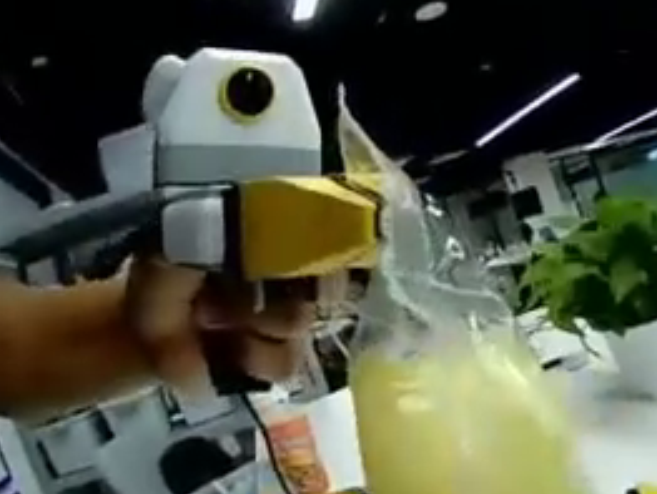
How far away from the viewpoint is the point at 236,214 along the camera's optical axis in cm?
15.4

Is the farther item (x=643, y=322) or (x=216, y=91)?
(x=643, y=322)

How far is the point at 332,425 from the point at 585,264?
870 millimetres

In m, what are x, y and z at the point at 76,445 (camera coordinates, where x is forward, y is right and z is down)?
(2.249, -1.300, 0.902)

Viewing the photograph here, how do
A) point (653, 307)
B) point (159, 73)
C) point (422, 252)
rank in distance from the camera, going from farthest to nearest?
point (653, 307) > point (159, 73) > point (422, 252)

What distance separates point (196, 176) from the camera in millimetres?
219

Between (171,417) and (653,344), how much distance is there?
2317 mm

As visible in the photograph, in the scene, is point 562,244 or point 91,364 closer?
point 91,364

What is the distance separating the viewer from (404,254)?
0.378 feet

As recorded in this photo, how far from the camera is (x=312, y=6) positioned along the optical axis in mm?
2789

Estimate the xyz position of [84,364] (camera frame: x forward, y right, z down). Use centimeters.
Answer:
(28.6, -15.0, 6.5)

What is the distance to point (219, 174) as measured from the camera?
222 mm

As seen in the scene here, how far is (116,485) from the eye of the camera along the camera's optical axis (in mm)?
1240

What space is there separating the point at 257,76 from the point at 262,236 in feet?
0.37

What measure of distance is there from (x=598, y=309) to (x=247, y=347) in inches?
24.52

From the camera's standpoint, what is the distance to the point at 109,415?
88.23 inches

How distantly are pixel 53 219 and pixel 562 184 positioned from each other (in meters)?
4.92

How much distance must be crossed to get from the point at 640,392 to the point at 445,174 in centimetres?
548.8

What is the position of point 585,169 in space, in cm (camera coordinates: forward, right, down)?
(526.4, 278.1, -88.8)

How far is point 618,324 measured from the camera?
67.3 centimetres

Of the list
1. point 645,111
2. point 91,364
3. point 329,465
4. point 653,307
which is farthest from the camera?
point 645,111

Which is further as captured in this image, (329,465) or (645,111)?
(645,111)

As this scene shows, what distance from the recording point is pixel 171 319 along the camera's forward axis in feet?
0.81
